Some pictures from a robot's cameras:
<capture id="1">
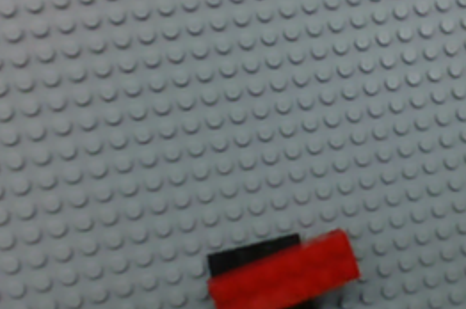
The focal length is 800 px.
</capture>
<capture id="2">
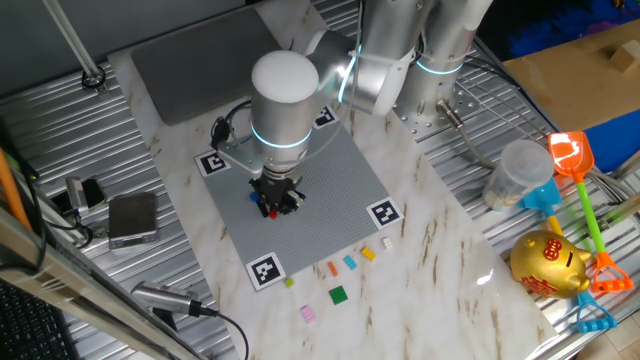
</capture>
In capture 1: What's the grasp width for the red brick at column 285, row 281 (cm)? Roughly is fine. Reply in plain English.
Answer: It's about 2 cm across.
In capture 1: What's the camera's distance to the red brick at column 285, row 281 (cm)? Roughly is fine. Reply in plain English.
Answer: The red brick at column 285, row 281 sits about 26 cm away.
